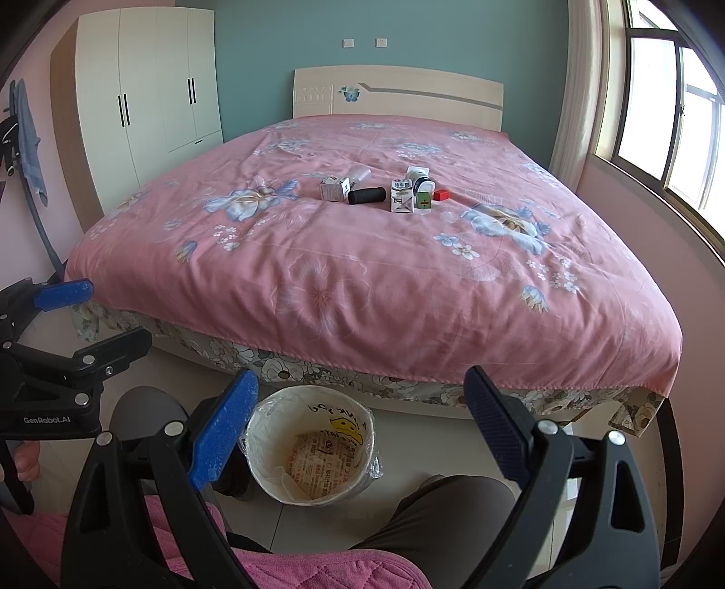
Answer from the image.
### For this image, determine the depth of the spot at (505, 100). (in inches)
About 64.3in from the camera.

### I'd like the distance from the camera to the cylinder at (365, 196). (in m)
Estimated at 0.578m.

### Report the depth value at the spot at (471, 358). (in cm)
It's about 38.9cm away.

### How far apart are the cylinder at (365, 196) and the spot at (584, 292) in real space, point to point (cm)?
Approximately 48.3cm.

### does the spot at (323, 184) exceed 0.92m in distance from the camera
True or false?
False

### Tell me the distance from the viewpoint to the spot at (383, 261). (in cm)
Close to 42.2cm.

